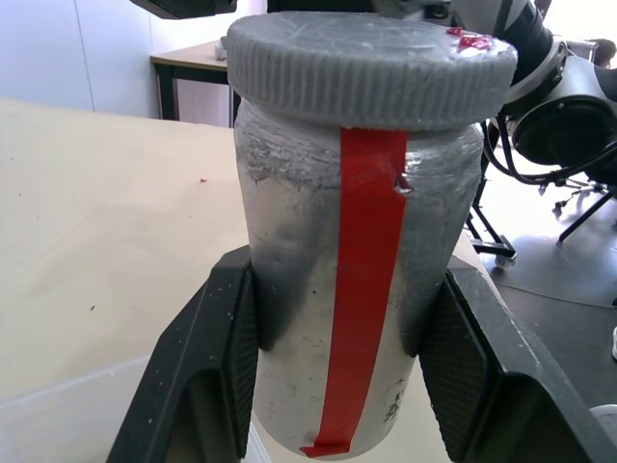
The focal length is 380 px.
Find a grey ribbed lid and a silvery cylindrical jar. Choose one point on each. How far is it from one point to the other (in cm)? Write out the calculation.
Grey ribbed lid: pixel (438, 82), depth ≈ 5.5 cm
Silvery cylindrical jar: pixel (311, 74), depth ≈ 5.4 cm
Difference across the image ≈ 1.8 cm
Depth difference = 5.5 − 5.4 = 0.1 cm
Distance = √(difference across the image² + depth difference²) = √(1.8² + 0.1²) = 1.8 cm
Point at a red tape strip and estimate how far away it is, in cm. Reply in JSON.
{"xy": [371, 153], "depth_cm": 5.7}
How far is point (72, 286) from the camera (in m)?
0.294
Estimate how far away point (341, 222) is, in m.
0.060
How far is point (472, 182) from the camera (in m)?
0.065
